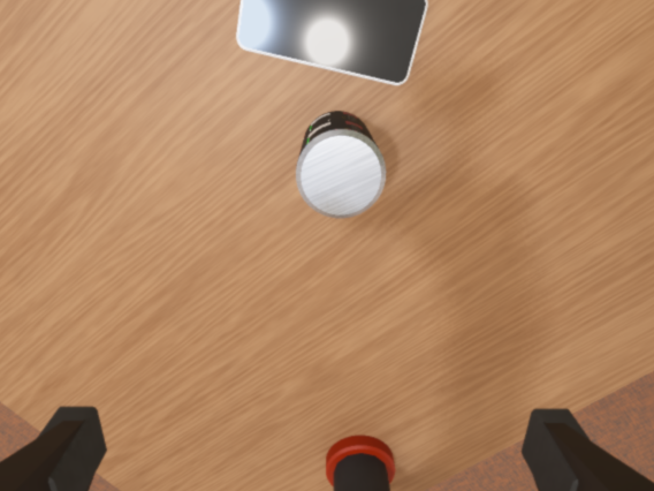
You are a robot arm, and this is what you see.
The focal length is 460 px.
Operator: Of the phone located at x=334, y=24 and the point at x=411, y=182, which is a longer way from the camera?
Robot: point at x=411, y=182
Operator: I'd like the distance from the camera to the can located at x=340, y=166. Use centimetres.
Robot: 33.3
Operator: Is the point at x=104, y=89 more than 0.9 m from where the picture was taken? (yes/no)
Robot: no
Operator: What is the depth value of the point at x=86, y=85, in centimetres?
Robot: 42.7
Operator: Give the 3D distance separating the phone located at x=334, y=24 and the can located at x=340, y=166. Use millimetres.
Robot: 149
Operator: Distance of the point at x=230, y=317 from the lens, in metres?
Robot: 0.522
